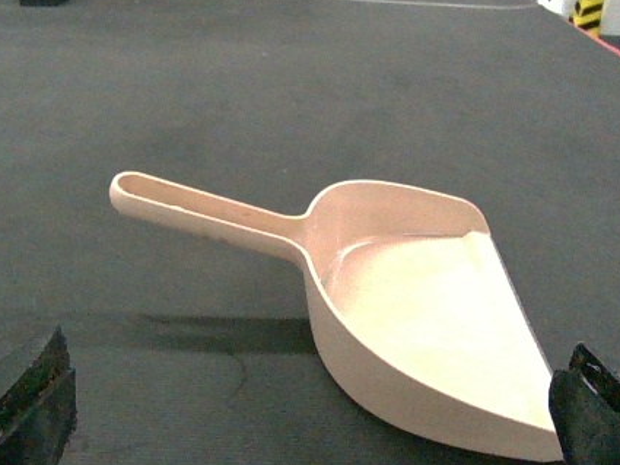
larger camera distance the tray at pixel 409,301 or the surface at 57,391:
the tray at pixel 409,301
depth reading for the surface at 569,334:
41.2 cm
distance camera to the surface at 381,26:
116.1 cm
the surface at 324,15 z-depth:
124.0 cm
the surface at 330,150 camera depth:
65.2 cm
Euclidean the surface at 298,5–the tray at pixel 409,301:
107.5 cm
the surface at 101,8 depth estimate:
124.5 cm
straight-line distance the surface at 101,8 to the surface at 330,150:
86.6 cm
